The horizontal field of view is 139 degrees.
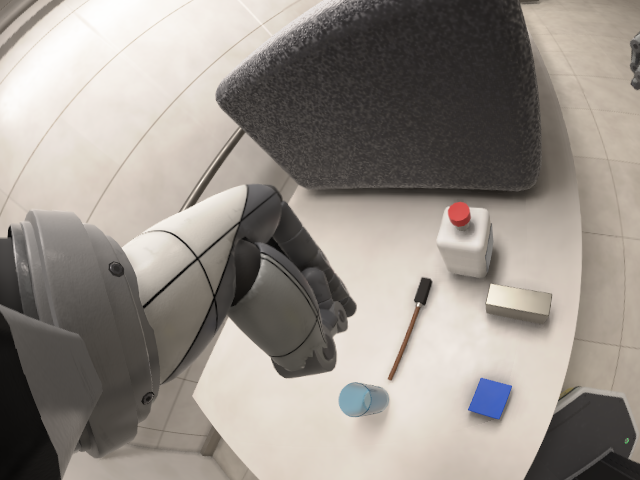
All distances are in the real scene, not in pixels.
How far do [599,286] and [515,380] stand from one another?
116.6 centimetres

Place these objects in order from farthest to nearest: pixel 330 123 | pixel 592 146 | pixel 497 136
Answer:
pixel 592 146, pixel 330 123, pixel 497 136

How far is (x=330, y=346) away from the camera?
11.0 cm

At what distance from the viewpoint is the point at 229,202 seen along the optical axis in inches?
3.76

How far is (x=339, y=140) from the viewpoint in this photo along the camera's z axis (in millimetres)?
597

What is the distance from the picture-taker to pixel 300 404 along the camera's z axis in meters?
0.54

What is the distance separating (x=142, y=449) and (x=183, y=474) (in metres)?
0.34

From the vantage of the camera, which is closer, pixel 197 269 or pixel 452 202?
pixel 197 269

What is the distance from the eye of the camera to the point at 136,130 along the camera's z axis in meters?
1.13

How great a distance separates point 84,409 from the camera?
0.049 feet

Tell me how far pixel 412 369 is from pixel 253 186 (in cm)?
48.0

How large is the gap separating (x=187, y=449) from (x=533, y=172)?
2571 millimetres

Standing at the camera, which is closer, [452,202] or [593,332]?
[452,202]

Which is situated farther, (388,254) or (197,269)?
(388,254)

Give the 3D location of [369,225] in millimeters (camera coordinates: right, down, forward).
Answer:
(135, -40, 710)

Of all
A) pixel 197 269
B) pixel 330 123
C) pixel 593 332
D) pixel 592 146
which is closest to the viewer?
pixel 197 269

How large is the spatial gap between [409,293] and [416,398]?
22.4 centimetres

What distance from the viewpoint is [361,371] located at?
0.51 m

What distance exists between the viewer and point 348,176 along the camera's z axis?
2.369ft

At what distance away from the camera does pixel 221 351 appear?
0.79m

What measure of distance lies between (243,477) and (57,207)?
6.937ft

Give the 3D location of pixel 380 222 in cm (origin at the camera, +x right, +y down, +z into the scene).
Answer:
(16.2, -4.7, 69.2)

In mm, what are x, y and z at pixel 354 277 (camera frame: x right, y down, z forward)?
(86, 94, 651)
